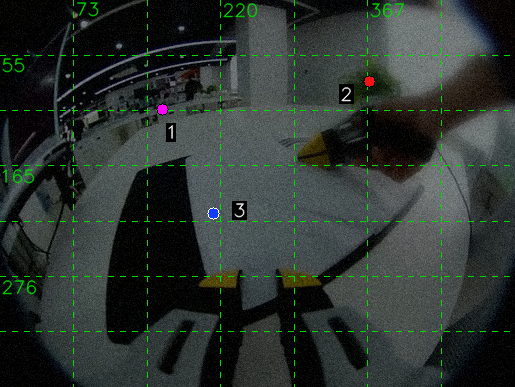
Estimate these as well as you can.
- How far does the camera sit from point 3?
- Approx. 0.18 m.
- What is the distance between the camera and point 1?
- Approx. 1.95 m.
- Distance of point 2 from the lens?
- Approx. 0.57 m.
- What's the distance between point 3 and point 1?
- Approx. 2.55 m.
